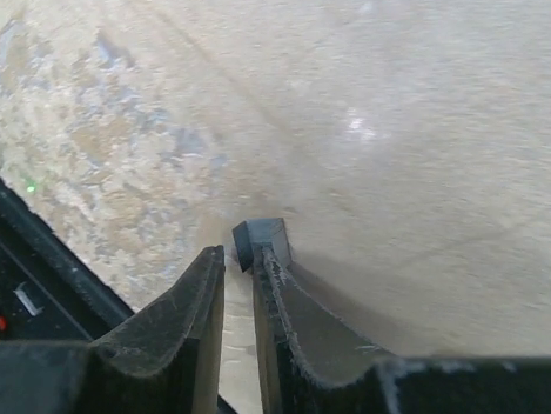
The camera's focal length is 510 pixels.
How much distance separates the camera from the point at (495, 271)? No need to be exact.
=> About 12 centimeters.
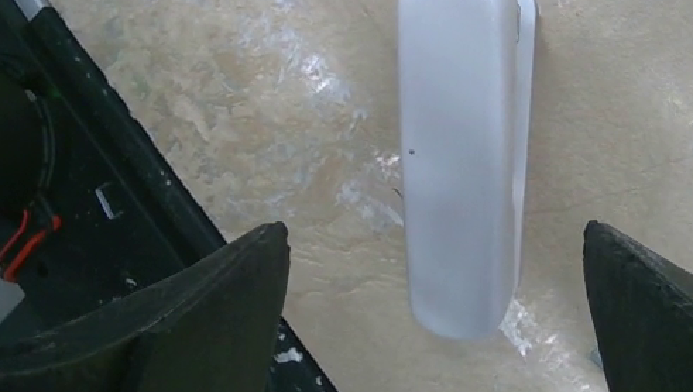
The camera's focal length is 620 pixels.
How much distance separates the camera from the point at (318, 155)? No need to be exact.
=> About 22 centimeters.
